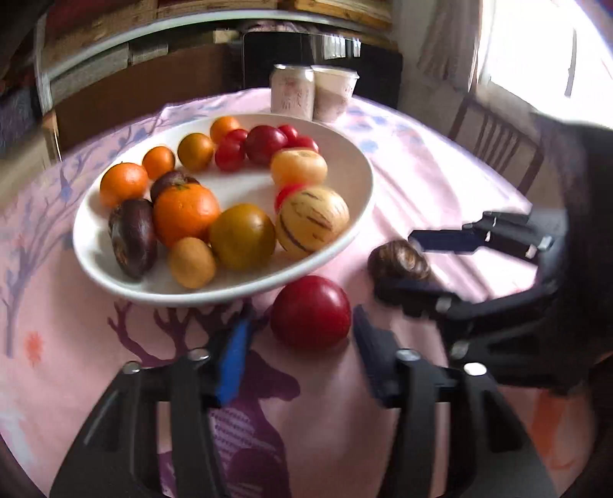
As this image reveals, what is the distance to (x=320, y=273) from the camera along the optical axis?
0.147 meters

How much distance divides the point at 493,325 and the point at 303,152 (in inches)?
6.59

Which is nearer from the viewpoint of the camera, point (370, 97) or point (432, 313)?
point (432, 313)

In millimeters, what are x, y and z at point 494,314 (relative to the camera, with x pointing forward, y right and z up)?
(78, 86, -28)

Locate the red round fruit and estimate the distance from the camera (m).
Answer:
(311,311), 0.098 m

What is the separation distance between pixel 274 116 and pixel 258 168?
3.51 inches

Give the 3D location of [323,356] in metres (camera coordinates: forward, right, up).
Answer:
(0.115, 0.010, -0.054)

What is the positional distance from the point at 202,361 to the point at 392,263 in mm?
115

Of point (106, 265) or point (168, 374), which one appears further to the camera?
point (106, 265)

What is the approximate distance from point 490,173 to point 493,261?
0.662 ft

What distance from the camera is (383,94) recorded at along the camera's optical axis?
110.1 centimetres

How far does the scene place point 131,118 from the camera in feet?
2.168

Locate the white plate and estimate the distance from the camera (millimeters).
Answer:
[356,169], 182 millimeters

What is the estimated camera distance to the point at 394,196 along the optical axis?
8.22 inches

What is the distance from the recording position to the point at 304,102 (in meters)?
0.285

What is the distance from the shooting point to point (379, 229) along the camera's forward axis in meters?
0.179

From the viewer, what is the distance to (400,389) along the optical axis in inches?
2.51

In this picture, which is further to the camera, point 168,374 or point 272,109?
point 272,109

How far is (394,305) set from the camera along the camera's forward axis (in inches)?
5.26
